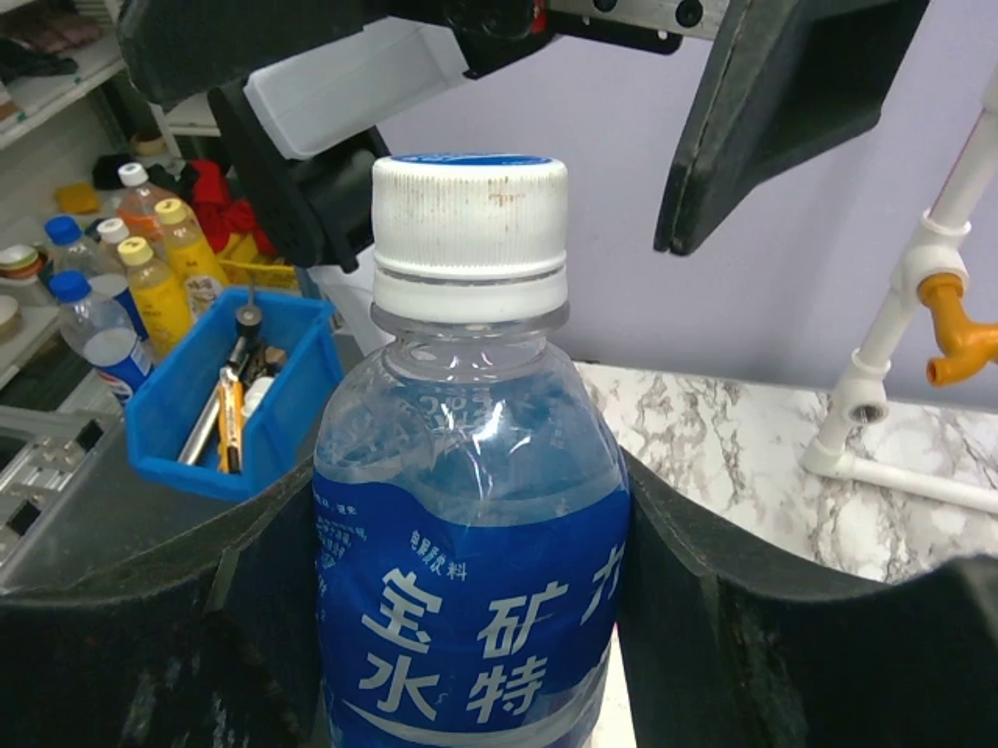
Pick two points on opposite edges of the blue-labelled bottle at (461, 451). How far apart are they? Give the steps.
Actual span: about 5.2 cm
Edge pixels: (315, 451), (618, 451)
Apparent span = 618 - 315 = 303 px
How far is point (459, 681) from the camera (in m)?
0.10
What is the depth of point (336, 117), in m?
0.34
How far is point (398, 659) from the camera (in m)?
0.09
